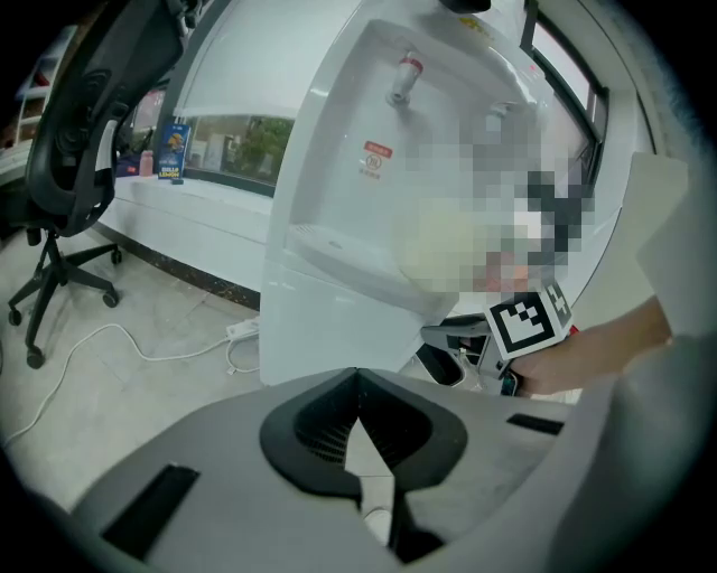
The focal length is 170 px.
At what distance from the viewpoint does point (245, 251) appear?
1.646 ft

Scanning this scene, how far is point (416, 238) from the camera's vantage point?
0.609ft

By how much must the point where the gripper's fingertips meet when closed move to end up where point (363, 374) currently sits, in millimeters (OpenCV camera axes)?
(-5, 1, -15)

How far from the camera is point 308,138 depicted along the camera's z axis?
0.145 m

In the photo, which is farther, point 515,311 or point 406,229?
point 406,229

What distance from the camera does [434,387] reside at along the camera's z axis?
7.6cm

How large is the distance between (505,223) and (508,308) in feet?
0.418

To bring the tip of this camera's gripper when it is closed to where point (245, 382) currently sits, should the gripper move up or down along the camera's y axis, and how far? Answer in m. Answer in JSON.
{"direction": "down", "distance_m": 0.225}

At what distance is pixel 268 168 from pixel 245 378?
2.960 ft

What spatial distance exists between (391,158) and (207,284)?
2.555ft

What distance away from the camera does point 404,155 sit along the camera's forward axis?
17.6 cm

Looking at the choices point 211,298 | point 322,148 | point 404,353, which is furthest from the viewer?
point 211,298

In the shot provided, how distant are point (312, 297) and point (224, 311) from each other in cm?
54.4

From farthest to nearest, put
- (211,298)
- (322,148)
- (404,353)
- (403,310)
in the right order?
(211,298) > (404,353) > (403,310) > (322,148)

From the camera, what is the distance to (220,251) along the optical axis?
1.635 ft

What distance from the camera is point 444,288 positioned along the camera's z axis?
0.563 feet

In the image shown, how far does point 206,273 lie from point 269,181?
19.87 inches

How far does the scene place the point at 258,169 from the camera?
26.85 inches

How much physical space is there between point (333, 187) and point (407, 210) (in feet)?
0.327

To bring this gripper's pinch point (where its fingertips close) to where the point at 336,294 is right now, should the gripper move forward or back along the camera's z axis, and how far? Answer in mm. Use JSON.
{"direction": "forward", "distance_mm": 131}

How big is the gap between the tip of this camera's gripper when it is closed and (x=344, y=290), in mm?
137

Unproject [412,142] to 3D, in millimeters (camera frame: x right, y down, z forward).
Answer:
(68, -177, 168)

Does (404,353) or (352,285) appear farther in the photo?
(404,353)

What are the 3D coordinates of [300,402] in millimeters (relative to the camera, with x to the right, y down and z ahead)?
(-26, 53, 65)

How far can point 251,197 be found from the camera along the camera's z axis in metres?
0.577

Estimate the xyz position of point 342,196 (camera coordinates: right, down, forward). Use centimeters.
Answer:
(-2.0, -11.4, 20.3)

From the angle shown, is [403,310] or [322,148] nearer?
[322,148]
